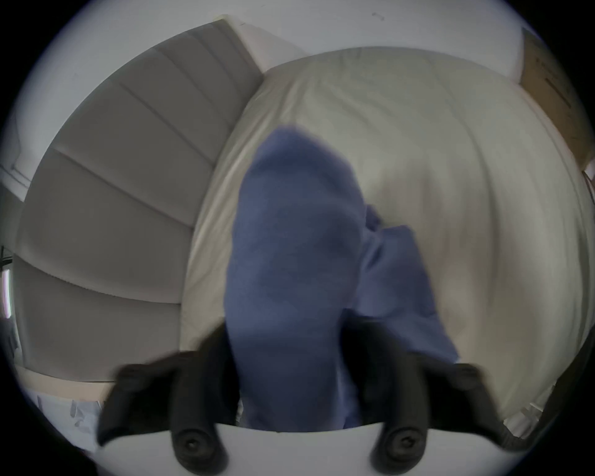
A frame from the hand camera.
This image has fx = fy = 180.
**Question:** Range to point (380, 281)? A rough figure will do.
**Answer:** 17 centimeters

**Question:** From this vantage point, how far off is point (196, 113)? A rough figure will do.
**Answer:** 28 centimeters

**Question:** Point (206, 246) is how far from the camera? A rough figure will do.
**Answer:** 30 centimeters

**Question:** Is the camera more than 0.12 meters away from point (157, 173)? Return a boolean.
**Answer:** true

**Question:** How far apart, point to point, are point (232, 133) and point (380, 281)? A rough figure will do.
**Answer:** 46 centimeters

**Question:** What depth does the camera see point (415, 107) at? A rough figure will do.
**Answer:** 22 centimeters

